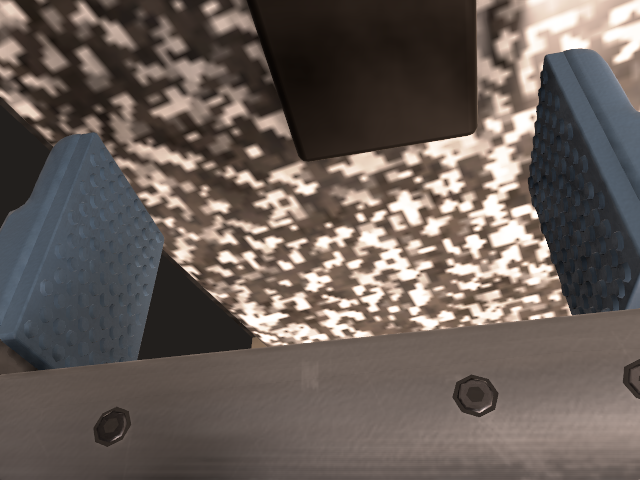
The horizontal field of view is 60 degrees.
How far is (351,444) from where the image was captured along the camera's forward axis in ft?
0.199

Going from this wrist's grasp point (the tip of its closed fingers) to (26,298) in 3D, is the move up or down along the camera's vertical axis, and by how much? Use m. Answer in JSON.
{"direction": "down", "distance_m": 0.028}

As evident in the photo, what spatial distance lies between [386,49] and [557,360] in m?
0.090

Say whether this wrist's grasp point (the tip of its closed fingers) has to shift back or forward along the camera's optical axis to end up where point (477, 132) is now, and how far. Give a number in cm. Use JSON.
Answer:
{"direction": "forward", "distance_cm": 2.8}

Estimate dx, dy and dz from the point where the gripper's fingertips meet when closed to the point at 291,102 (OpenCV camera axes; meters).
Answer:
(-0.008, -0.016, 0.011)

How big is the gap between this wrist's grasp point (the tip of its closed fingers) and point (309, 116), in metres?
0.020

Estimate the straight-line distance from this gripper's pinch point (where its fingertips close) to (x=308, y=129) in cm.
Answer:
2.1

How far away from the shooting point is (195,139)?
16.1 centimetres

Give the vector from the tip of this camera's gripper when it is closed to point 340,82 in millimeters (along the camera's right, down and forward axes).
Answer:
(4, -20, 7)

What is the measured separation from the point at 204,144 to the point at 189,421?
0.360ft

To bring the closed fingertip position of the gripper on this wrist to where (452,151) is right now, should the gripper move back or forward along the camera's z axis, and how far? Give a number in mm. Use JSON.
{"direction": "forward", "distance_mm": 33}

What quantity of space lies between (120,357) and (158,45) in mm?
76

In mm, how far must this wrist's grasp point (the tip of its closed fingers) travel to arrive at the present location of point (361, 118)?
22

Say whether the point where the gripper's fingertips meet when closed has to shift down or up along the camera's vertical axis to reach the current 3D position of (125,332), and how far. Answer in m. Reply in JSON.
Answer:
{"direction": "down", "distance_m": 0.039}

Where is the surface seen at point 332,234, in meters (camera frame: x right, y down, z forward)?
(0.004, -0.002, 0.192)

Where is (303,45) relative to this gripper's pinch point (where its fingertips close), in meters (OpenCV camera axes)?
(-0.005, -0.027, -0.001)

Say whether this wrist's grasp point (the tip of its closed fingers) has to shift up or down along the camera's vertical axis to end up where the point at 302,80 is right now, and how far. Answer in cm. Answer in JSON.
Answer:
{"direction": "up", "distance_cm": 2.1}

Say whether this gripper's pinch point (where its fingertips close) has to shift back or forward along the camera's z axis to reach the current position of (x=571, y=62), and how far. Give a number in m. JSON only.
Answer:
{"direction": "back", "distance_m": 0.026}

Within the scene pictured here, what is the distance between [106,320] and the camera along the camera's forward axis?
11.6cm

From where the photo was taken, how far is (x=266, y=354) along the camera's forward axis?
70mm
